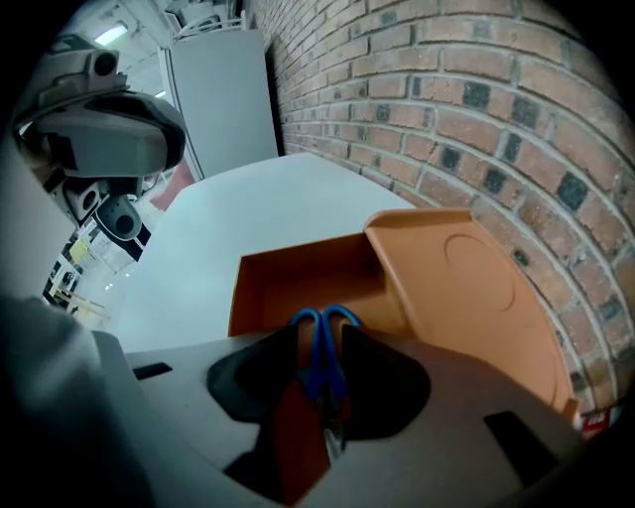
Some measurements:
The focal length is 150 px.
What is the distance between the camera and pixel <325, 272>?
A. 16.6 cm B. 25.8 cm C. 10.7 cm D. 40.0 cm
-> A. 16.6 cm
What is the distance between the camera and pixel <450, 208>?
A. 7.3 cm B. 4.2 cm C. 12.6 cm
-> C. 12.6 cm
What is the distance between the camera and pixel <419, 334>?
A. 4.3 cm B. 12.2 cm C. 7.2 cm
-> C. 7.2 cm
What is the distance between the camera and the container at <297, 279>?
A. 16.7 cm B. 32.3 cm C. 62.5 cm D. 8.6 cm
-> A. 16.7 cm
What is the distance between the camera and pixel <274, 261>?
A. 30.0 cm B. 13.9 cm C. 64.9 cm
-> B. 13.9 cm
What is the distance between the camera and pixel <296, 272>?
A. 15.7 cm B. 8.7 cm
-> A. 15.7 cm
